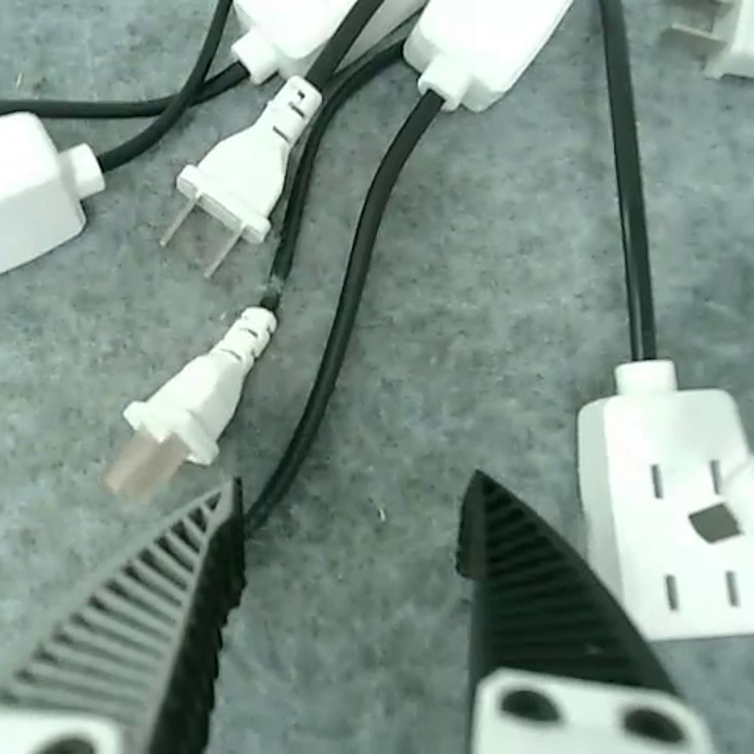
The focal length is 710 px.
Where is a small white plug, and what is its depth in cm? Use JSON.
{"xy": [237, 181], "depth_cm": 15.0}
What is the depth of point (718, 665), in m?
0.147
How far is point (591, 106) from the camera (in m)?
0.164
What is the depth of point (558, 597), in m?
0.080
